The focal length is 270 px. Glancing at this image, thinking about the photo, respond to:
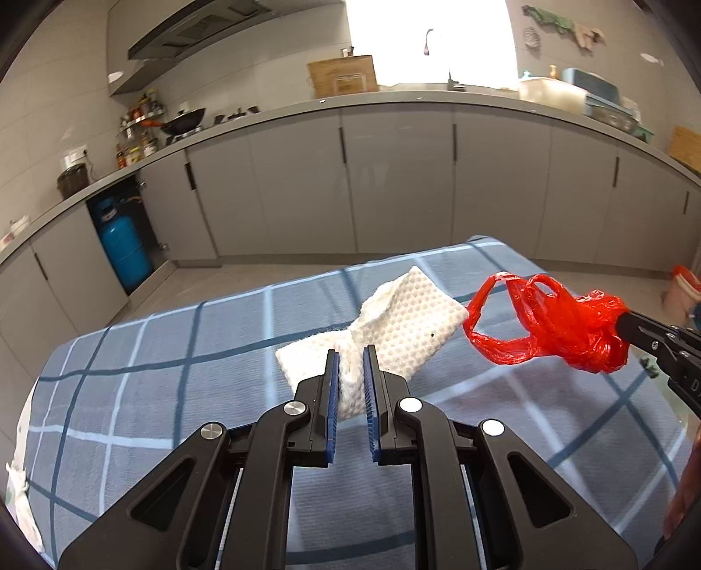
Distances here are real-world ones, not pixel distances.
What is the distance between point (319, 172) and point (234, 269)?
750mm

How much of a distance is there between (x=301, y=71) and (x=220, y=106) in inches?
24.08

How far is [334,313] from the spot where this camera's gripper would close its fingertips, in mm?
167

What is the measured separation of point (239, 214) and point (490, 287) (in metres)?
1.303

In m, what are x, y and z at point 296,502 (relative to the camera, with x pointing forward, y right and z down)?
(0.143, -0.036, 0.150)

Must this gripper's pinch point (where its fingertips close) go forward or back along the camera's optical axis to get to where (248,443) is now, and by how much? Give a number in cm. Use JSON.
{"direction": "back", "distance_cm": 6.7}

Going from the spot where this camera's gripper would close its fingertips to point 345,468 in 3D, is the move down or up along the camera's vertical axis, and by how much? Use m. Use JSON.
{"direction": "down", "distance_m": 0.095}

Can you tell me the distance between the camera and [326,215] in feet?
3.781

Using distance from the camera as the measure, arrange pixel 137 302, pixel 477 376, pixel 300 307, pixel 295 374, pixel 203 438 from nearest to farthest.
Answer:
pixel 203 438
pixel 295 374
pixel 477 376
pixel 300 307
pixel 137 302

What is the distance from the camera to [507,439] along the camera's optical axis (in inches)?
2.17

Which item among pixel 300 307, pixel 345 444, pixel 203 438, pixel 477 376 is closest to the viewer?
pixel 203 438

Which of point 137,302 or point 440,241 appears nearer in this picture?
point 440,241

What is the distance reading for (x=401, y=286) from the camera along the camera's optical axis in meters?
0.137

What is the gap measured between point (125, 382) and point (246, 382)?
0.182 m

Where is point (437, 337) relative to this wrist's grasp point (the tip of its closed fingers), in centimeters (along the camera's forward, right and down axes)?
(0.1, 4.6, -1.0)

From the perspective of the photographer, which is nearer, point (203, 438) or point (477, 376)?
point (203, 438)

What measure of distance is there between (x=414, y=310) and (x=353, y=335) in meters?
0.035

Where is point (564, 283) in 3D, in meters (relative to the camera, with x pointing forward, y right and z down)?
(0.970, 1.020, -0.024)

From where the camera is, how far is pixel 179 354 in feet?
0.895

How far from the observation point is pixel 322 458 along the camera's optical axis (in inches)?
2.46

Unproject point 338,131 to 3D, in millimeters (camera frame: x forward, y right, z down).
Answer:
(917, -32, -601)

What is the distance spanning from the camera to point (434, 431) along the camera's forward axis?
0.063 metres

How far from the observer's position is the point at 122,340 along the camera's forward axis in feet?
0.987

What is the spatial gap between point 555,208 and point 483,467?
1.248 metres

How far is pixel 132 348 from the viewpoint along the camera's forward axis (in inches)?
11.21

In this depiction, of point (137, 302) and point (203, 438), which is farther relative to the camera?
point (137, 302)

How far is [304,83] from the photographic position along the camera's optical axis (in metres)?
1.241
